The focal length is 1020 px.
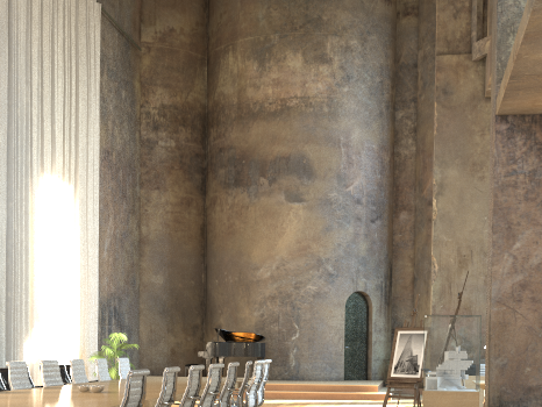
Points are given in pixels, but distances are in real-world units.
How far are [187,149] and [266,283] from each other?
4.43 m

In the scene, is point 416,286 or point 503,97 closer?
point 503,97

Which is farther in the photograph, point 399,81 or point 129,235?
point 399,81

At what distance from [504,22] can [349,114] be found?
1426cm

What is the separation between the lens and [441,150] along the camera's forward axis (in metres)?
19.3

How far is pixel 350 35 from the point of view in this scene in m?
26.9

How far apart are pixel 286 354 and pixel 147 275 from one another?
4.27 metres

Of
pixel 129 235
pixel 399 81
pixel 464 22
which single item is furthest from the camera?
pixel 399 81

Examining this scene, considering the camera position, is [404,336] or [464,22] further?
[464,22]

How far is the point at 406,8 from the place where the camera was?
2836cm

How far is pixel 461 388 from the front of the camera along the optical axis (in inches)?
979

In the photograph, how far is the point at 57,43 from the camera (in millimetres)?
20624

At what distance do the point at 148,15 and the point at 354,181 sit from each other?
689 centimetres

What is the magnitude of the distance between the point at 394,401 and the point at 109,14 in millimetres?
11108

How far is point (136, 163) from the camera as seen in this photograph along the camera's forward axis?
26.7 m

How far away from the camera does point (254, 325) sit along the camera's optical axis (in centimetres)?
2594

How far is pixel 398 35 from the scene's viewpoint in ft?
92.8

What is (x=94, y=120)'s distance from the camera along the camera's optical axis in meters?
22.7

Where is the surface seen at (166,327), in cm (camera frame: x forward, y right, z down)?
(2678, -274, 323)

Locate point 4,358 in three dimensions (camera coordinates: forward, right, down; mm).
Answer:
(17176, -4582, 2621)

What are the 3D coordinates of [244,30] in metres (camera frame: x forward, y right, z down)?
(27.17, -0.70, -4.29)

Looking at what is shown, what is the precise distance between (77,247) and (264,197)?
6463 mm

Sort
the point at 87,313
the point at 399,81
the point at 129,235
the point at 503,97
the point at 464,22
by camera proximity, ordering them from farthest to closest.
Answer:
1. the point at 399,81
2. the point at 129,235
3. the point at 87,313
4. the point at 464,22
5. the point at 503,97
